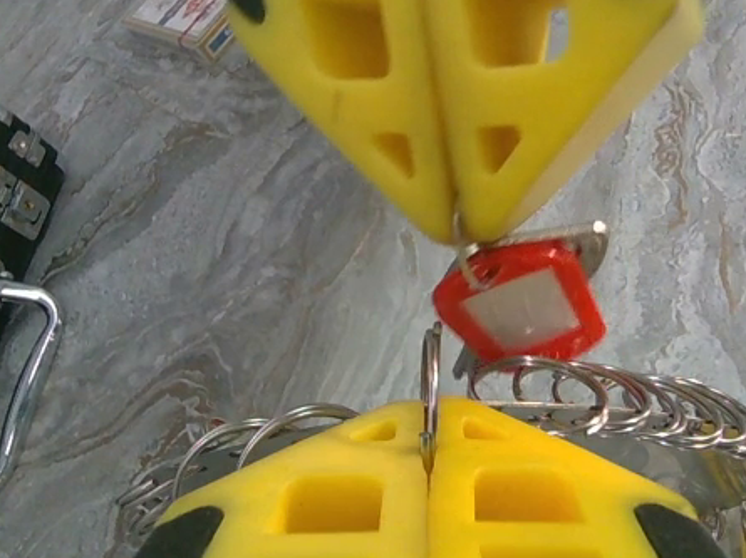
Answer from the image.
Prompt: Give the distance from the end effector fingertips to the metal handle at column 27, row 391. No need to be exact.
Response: About 30 centimetres.

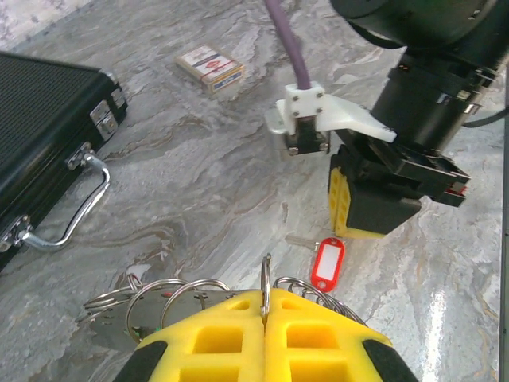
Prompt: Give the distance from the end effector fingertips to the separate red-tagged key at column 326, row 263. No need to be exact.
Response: About 19 centimetres.

